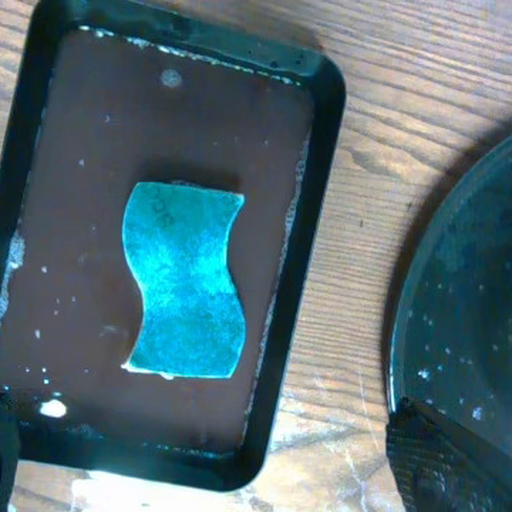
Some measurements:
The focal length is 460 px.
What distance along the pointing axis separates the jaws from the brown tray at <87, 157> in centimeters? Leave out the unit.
22.5

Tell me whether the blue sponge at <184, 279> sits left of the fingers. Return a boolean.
true

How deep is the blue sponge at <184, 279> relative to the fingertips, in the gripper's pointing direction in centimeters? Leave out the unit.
18.7

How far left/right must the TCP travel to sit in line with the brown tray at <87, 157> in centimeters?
left: 7.5

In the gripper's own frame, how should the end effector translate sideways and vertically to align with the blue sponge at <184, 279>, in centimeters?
left: 1.2 and down: 7.0

